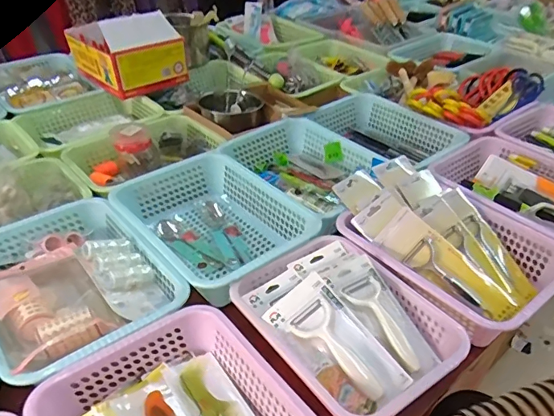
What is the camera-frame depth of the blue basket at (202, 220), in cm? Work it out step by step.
Opposite edges: (112, 189), (227, 304)
Actual size across the line of sight ≈ 29.5 cm
Size in pixels = √((227 - 112)² + (304 - 189)²) = 163 px
Focal length ≈ 460 px
Distance = focal length × actual size / size in pixels = 460 × 29.5 / 163 = 83.3 cm
